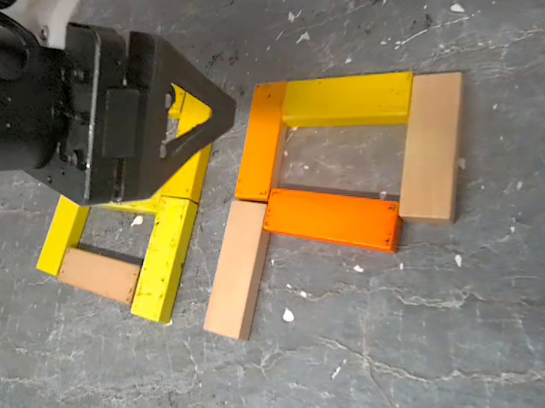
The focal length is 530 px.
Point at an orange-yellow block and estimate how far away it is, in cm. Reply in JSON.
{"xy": [347, 221], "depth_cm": 34.1}
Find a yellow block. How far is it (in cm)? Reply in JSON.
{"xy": [362, 99], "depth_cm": 36.2}
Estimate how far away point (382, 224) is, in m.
0.328
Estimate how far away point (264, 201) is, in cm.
38.1
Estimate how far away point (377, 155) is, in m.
0.359
